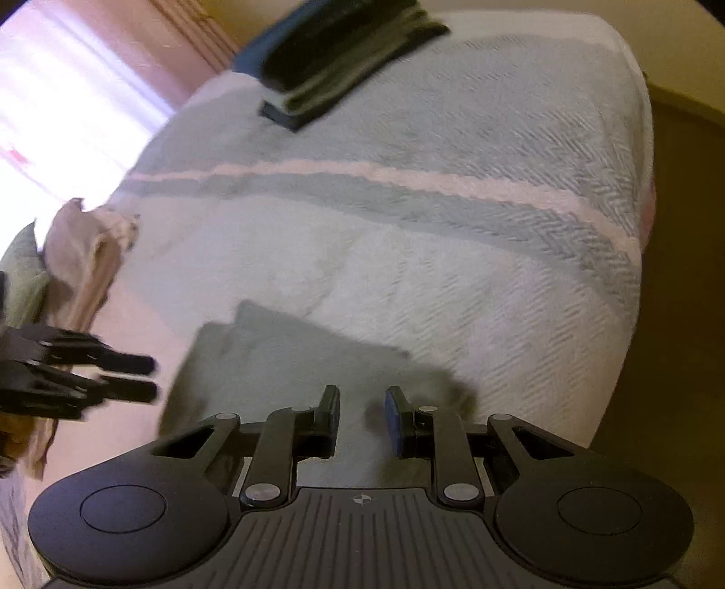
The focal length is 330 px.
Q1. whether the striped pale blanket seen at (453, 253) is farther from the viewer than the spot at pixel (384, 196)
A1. No

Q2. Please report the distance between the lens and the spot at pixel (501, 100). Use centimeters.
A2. It's about 31.9 cm away.

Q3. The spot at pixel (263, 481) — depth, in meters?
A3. Estimated at 0.060 m.

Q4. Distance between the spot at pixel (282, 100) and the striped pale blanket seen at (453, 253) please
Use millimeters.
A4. ~396 mm

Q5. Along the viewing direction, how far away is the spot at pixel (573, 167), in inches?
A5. It's 9.7 in away.

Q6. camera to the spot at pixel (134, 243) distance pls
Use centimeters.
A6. About 64.8 cm from the camera.

